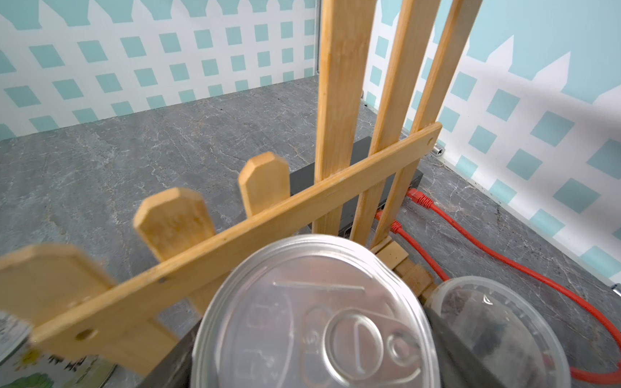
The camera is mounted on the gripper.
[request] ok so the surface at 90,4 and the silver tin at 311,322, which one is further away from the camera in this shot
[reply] The surface at 90,4.
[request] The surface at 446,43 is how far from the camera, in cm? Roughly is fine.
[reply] 13 cm.
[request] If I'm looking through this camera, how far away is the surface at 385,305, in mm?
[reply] 89 mm.
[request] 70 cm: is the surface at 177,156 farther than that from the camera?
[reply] No.
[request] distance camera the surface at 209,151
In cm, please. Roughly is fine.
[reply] 38 cm.
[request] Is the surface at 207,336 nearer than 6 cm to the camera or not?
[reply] No.
